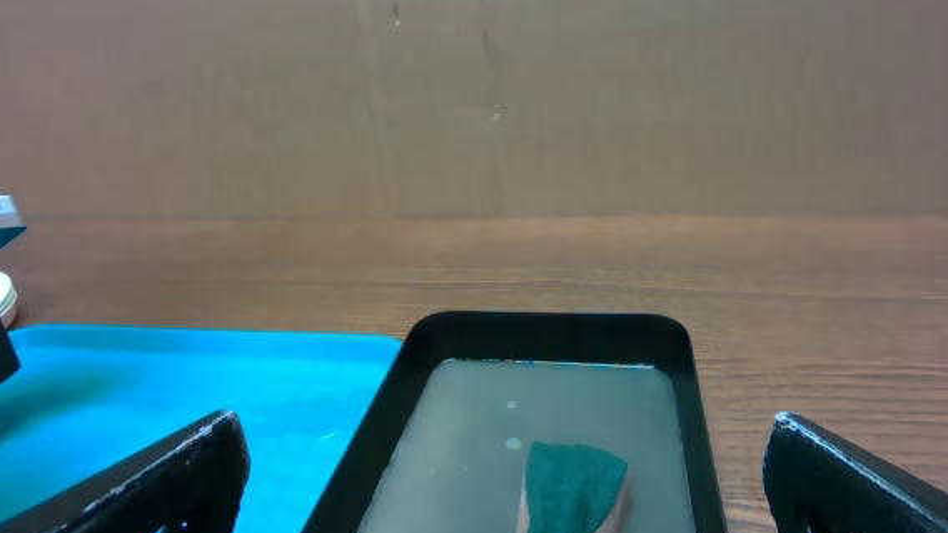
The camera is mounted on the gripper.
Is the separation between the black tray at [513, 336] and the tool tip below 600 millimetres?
yes
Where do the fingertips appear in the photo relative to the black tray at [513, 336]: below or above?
below
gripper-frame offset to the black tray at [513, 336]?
right 6 millimetres; down 153 millimetres; forward 256 millimetres
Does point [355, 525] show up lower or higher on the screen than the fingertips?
lower
